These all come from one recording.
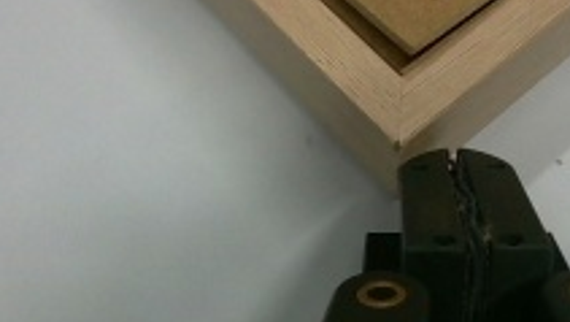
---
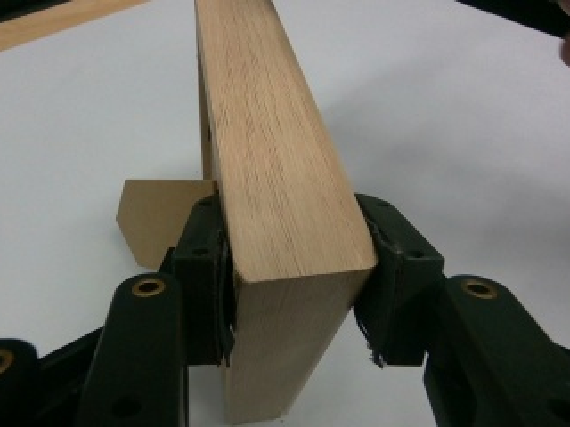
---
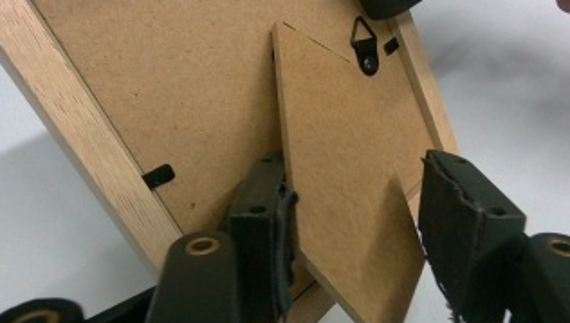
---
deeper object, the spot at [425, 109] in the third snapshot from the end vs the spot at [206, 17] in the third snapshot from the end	spot at [206, 17] in the third snapshot from the end
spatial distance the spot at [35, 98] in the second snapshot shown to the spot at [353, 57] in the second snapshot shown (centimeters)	26.5
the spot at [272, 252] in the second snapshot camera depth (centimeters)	7.6
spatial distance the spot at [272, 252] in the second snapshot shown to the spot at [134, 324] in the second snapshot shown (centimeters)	2.9
